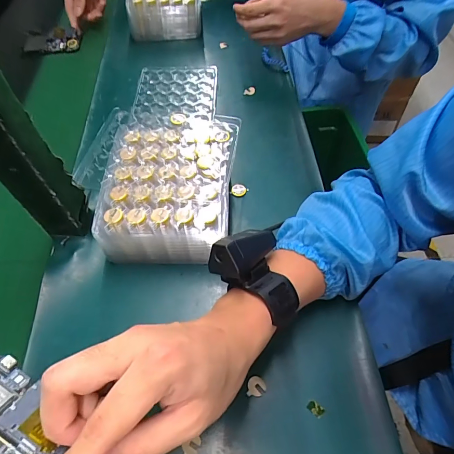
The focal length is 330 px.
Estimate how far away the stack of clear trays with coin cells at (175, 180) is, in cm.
41.6
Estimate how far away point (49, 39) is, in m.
0.68
